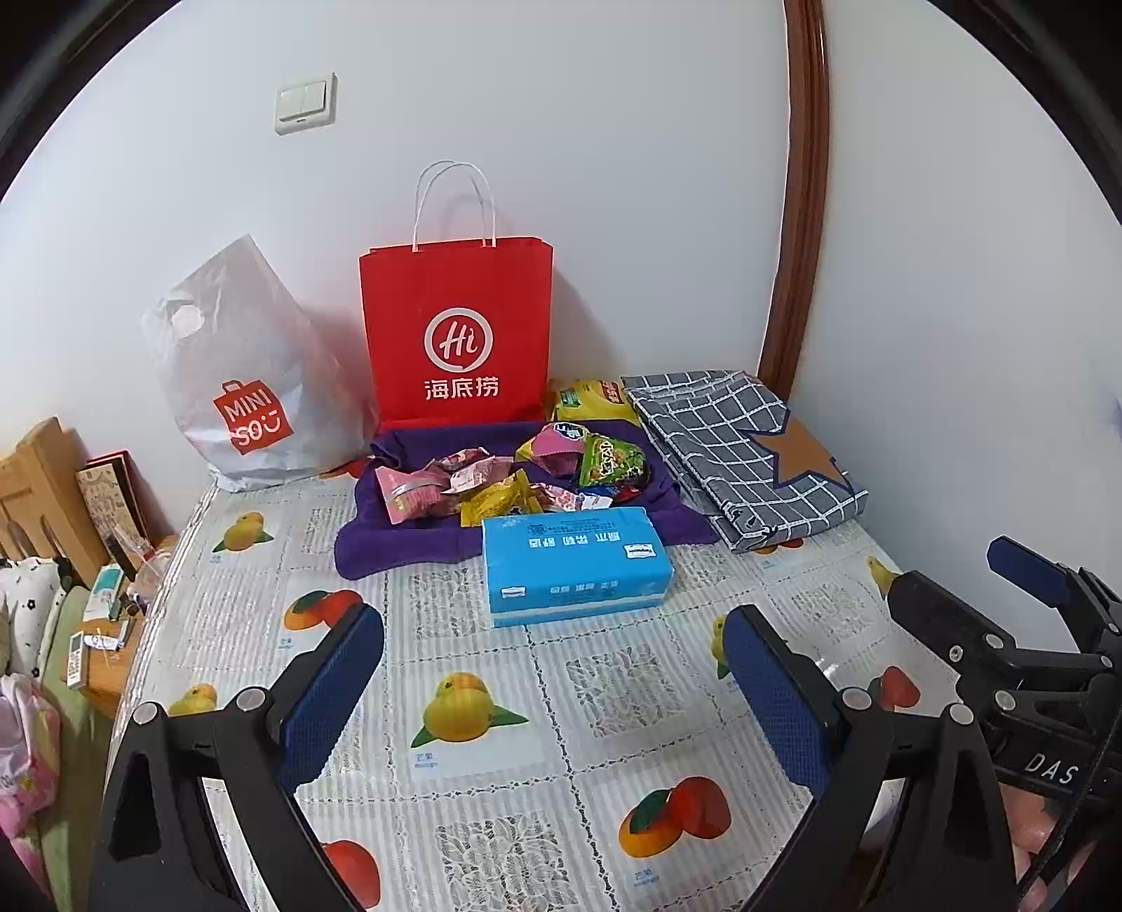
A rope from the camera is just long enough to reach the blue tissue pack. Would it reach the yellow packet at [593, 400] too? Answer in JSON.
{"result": "no"}
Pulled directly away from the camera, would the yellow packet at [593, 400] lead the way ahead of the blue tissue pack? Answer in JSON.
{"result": "yes"}
